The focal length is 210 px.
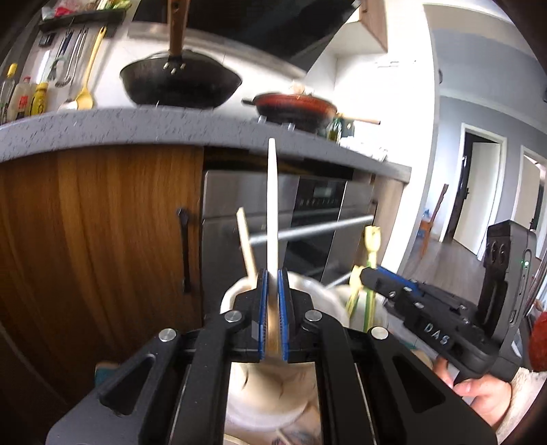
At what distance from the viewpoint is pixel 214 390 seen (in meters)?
0.044

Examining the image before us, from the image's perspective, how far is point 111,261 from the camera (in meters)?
0.239

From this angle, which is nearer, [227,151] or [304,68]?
[227,151]

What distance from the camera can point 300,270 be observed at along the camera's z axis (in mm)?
549

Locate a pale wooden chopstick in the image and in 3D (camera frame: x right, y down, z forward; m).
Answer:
(272, 205), at (0.001, -0.014, 0.155)

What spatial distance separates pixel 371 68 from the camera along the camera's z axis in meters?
0.911

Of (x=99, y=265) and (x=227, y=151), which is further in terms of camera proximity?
(x=227, y=151)

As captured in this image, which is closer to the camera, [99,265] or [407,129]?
[99,265]

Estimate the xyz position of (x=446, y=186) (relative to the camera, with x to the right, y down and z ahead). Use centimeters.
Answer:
(187.6, -40.7, 163.3)

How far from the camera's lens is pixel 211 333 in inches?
2.58

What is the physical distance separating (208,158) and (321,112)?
508 millimetres

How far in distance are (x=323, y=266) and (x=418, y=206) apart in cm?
69.5

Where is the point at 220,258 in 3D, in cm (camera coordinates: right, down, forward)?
(-9.0, 6.1, 36.7)

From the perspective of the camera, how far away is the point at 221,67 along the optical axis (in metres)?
0.389

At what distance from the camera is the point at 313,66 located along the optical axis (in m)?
0.994

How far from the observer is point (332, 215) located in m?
0.553

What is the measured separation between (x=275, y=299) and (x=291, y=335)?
0.156ft

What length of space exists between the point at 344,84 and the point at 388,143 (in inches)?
20.09
